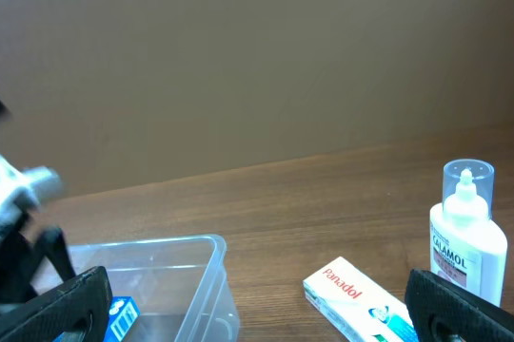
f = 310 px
- the bottle offset from gripper (L/R): right by 139 mm
- the bottle forward separation from the jaw tips along the gripper's pointing direction: 99 mm
